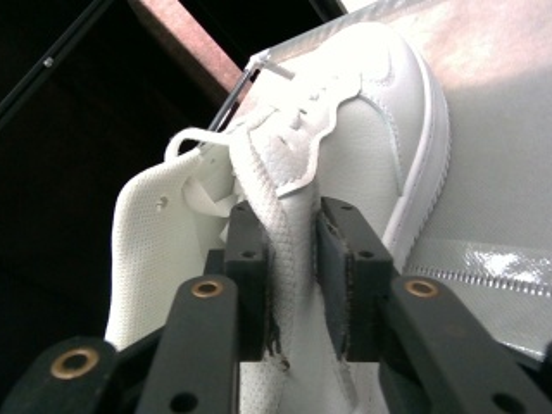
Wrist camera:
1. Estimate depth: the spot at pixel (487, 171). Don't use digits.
Seventeen centimetres
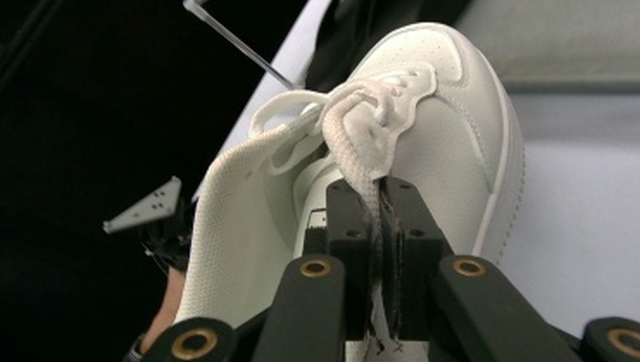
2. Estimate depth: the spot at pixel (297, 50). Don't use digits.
Sixty-five centimetres
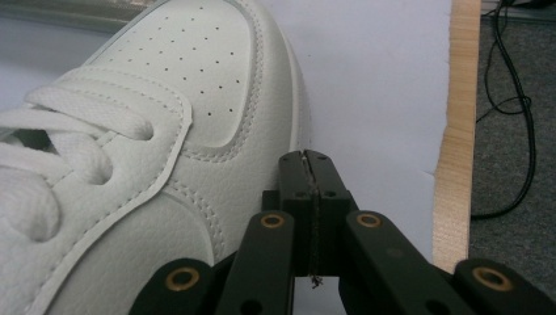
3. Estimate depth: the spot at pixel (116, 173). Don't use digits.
Eight centimetres
